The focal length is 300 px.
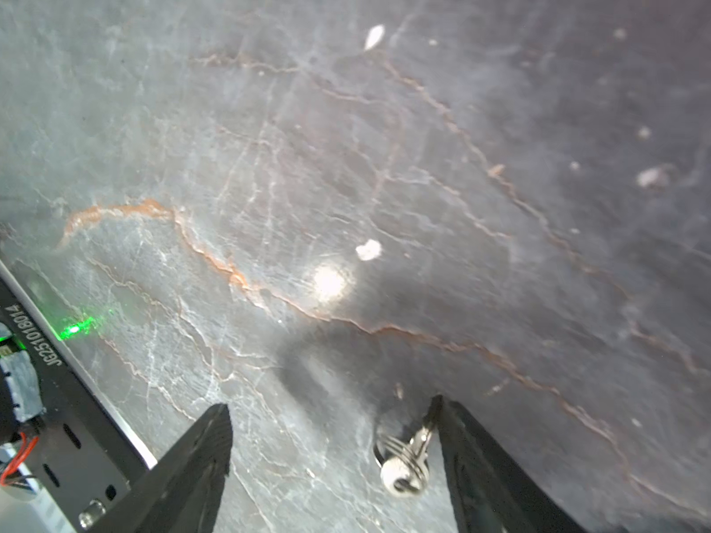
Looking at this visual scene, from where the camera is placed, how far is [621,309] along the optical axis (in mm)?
83

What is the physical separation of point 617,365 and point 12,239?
10.82 inches

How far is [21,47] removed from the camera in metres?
0.128

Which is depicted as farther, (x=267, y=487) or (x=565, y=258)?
(x=267, y=487)

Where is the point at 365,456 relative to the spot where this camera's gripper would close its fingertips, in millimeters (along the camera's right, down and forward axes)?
(11, 19, 18)

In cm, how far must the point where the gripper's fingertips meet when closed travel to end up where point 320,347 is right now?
2.5

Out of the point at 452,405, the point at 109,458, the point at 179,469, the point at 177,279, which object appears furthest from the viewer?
the point at 109,458

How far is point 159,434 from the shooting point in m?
0.145

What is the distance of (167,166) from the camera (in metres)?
0.116

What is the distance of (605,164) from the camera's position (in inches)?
3.08

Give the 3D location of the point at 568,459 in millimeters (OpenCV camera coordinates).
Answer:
(62, 53, 94)

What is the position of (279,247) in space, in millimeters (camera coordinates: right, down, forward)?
(-28, -7, 108)

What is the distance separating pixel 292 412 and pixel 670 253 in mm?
125

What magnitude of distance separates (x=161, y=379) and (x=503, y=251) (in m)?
0.154

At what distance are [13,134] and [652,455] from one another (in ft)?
0.931

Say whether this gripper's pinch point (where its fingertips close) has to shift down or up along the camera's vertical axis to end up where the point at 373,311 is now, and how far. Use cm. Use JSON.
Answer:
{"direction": "up", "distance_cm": 3.3}

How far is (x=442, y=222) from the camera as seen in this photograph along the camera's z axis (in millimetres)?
91

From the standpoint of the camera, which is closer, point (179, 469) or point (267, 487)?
point (179, 469)

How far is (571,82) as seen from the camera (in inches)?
3.02

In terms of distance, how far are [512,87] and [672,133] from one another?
0.037 metres

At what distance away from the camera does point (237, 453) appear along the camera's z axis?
0.132m

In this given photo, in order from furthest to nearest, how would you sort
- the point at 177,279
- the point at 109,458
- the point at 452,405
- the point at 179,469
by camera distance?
the point at 109,458 → the point at 177,279 → the point at 452,405 → the point at 179,469

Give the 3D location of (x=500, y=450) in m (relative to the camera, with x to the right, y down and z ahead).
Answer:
(0.034, 0.041, 0.076)

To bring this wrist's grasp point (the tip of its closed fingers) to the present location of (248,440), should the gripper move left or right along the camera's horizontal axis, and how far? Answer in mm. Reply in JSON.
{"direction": "left", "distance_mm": 39}

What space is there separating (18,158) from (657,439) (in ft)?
0.914

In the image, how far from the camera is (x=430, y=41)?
83mm

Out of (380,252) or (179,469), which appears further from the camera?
(380,252)
